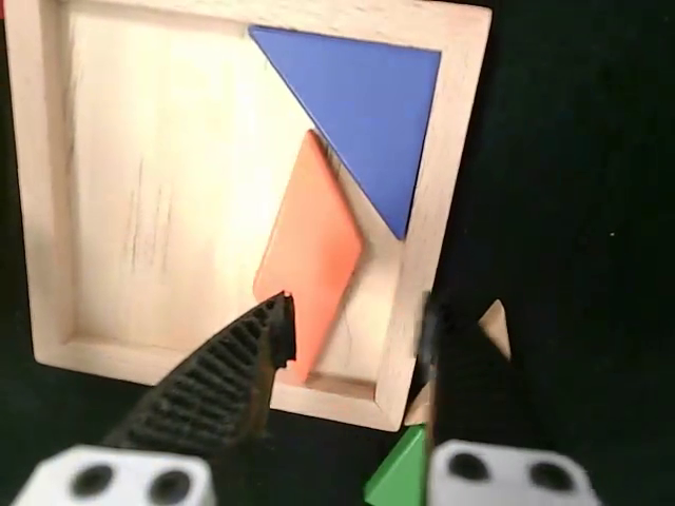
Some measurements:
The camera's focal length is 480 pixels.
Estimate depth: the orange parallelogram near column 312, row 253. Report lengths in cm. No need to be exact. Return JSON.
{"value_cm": 15}
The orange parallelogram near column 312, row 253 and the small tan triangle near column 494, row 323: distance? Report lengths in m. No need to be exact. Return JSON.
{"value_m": 0.06}
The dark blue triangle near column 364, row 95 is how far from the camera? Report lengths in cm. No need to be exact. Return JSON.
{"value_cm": 14}
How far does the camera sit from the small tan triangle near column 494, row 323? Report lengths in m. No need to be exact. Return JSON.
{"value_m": 0.15}
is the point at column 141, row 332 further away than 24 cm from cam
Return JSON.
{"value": false}
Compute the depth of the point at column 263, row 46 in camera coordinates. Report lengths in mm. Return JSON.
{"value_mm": 132}
